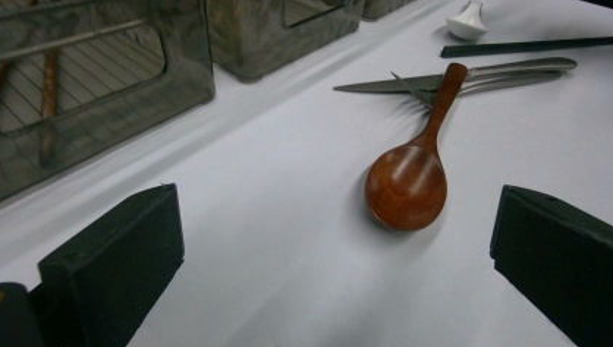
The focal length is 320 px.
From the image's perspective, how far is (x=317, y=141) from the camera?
0.661 ft

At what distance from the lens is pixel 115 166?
174mm

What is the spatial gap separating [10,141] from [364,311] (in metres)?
0.170

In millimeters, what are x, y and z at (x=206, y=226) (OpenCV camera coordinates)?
(-49, 26, 155)

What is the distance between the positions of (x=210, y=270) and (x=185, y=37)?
12.6 cm

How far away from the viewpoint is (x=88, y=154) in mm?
170

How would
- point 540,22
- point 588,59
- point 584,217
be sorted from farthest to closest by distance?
1. point 540,22
2. point 588,59
3. point 584,217

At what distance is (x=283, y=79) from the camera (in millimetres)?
243

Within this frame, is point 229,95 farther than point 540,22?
No

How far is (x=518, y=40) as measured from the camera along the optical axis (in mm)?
330

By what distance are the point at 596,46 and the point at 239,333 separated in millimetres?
443

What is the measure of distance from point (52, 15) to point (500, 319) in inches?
8.85

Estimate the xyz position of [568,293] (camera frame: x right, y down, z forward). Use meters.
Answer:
(0.054, 0.025, 0.065)

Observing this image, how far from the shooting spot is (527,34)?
34.1 cm

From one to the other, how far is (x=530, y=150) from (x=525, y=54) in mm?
153

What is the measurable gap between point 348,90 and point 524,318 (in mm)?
174

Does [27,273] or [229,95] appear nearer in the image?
[27,273]

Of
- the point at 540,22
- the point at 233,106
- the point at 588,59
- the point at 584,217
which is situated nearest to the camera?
the point at 584,217

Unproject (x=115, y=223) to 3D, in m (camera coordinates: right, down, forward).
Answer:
(-0.040, 0.011, 0.067)

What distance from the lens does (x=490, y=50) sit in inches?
11.88

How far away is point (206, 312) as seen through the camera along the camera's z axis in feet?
0.424

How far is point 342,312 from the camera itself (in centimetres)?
13.4
